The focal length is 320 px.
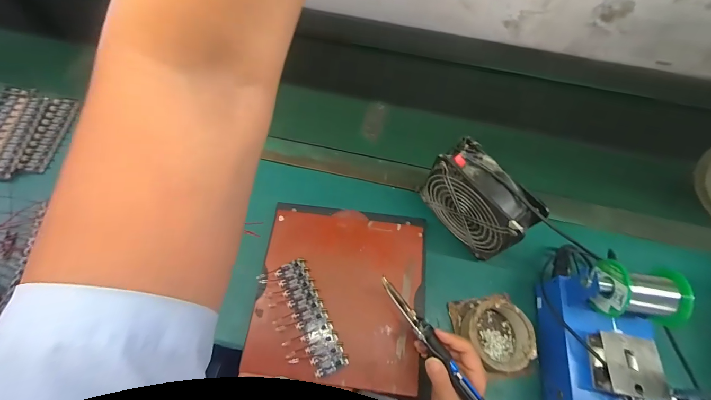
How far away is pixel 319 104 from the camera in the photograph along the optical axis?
0.61m

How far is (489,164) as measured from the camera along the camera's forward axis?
422 mm

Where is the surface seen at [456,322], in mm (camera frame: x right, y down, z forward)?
(150, 180, 476)

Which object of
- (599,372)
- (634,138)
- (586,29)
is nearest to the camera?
(599,372)

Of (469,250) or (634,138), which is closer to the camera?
(469,250)

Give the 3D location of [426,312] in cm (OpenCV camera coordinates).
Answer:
(10.8, 16.9, 48.8)

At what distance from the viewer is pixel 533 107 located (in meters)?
0.77

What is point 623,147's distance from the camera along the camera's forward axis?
0.64m

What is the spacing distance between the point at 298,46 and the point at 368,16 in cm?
30.8

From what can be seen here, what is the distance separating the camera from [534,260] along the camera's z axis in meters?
0.52

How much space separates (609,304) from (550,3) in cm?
62.7

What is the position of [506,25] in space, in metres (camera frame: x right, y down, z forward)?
(0.350, -0.403, 0.748)

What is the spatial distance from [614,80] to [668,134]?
0.14 metres

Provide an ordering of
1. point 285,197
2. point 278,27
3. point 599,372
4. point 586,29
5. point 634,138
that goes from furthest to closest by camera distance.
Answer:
point 586,29
point 634,138
point 285,197
point 599,372
point 278,27

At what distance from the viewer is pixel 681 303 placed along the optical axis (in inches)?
14.68

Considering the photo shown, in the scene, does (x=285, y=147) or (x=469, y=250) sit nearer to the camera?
(x=469, y=250)

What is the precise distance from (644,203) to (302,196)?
2.108 ft

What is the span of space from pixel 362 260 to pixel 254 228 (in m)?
0.19

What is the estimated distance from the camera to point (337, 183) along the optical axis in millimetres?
571

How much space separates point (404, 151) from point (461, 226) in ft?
1.59

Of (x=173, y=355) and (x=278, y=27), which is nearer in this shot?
(x=173, y=355)

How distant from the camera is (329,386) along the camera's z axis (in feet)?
1.34

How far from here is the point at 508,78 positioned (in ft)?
2.58
